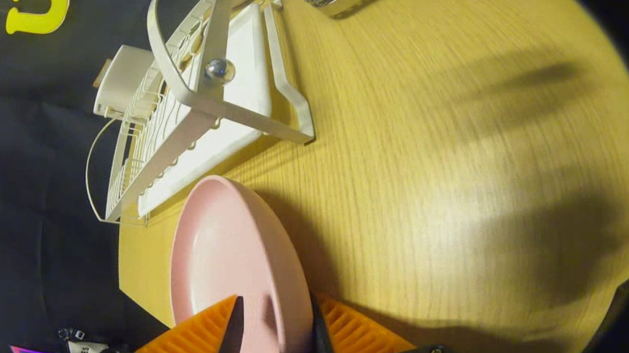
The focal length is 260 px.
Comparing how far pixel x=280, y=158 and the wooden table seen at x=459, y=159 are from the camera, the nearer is the wooden table seen at x=459, y=159.
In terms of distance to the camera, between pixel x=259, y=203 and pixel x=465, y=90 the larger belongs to pixel x=259, y=203.
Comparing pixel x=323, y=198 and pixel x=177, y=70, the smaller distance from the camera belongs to pixel x=177, y=70.
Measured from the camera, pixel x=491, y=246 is 0.089 metres away.
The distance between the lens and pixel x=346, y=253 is 0.134 metres.
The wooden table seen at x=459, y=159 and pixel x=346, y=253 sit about 0.079 metres from each other.
